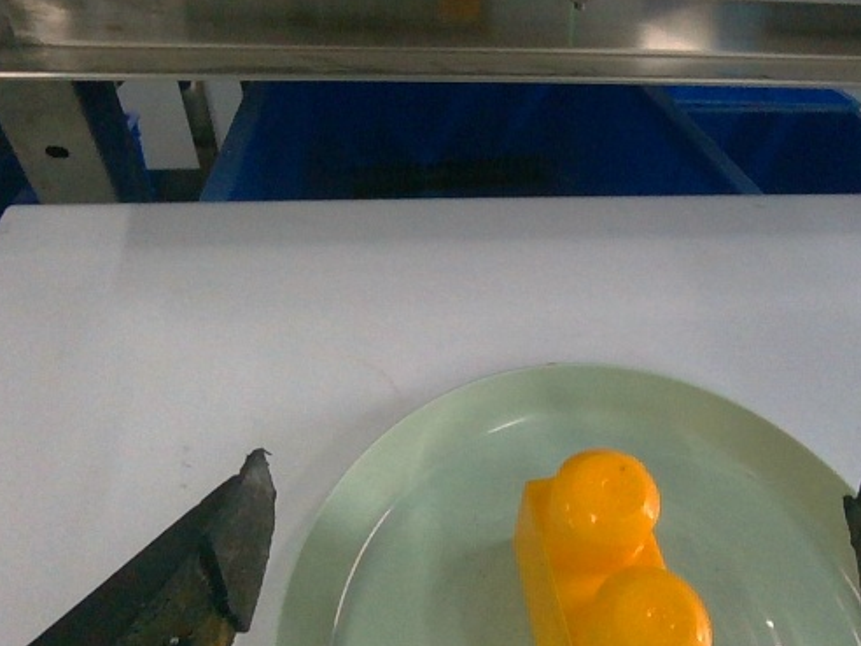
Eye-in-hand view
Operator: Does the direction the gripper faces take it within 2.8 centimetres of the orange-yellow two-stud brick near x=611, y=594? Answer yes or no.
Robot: no
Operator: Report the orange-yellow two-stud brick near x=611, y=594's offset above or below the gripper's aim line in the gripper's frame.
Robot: down 5.6 centimetres
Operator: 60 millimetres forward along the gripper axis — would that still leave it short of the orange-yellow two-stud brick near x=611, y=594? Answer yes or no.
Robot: no
